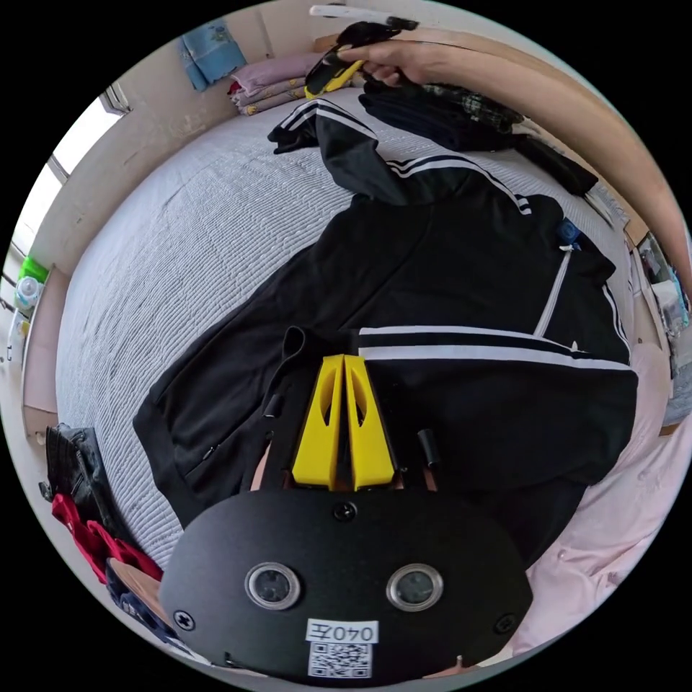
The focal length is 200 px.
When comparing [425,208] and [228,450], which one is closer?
[228,450]

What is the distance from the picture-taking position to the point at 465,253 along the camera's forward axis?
199 mm

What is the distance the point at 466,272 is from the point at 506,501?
0.235 m

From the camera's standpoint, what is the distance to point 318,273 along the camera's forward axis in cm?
20.3

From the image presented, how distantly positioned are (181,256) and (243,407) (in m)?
0.328

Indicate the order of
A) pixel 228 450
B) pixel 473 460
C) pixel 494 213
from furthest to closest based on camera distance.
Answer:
pixel 494 213 → pixel 228 450 → pixel 473 460

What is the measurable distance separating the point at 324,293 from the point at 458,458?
0.627 feet

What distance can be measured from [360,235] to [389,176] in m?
0.121

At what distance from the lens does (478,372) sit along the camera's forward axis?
15.3 cm

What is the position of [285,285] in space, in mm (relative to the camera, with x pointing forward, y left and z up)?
(200, 68, 71)

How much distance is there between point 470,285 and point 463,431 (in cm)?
14.5

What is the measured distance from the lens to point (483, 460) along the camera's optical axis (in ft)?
0.441

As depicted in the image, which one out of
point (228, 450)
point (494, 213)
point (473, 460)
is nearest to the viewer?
point (473, 460)

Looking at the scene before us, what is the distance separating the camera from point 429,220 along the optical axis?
0.706 ft

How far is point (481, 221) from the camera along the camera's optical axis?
21.0cm

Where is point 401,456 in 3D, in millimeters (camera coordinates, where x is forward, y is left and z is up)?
(67, -19, -38)

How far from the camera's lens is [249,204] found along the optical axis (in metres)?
0.287

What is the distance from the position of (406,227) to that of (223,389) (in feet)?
0.913

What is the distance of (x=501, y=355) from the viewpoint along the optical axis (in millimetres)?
153

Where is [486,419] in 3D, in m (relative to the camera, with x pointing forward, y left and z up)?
(0.143, -0.116, -0.056)

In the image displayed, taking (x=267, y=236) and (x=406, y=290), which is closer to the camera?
(x=406, y=290)

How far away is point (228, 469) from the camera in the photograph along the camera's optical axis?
16.2 centimetres
